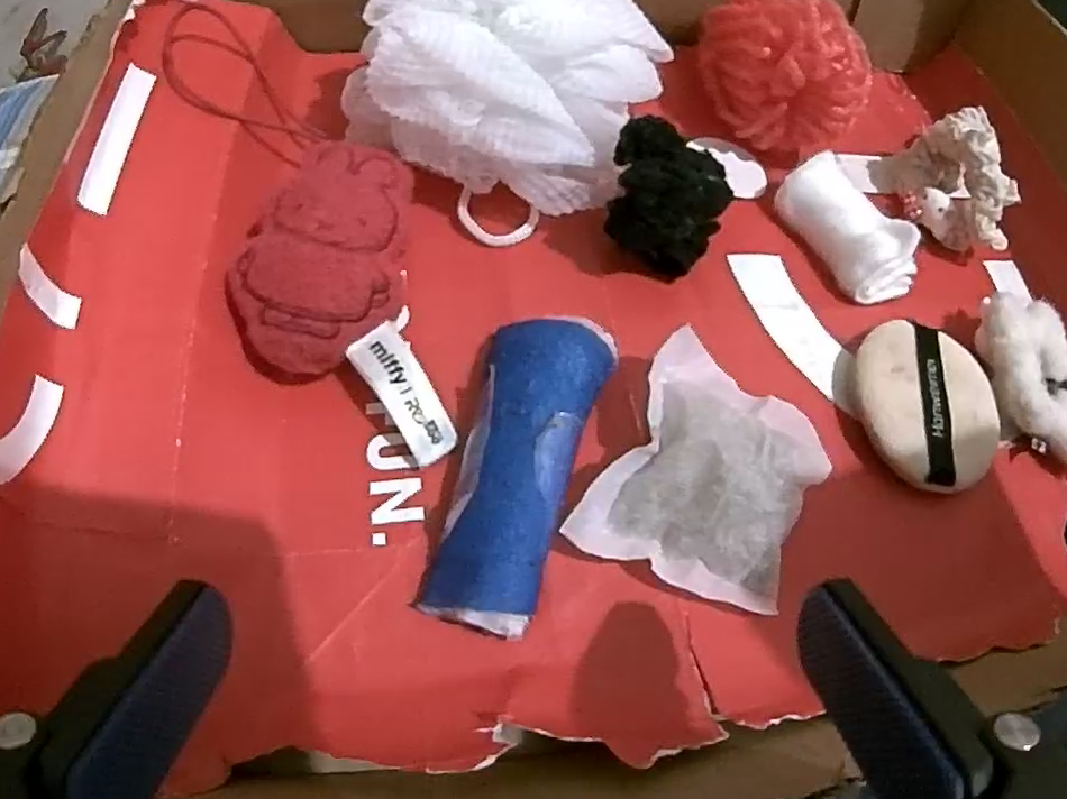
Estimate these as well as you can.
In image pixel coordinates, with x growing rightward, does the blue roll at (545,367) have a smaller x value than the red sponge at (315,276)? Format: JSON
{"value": "no"}
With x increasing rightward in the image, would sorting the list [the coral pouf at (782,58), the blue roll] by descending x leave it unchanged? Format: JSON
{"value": "yes"}
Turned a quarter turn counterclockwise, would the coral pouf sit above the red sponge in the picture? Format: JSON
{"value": "yes"}
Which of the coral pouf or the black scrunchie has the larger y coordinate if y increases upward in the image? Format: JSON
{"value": "the coral pouf"}
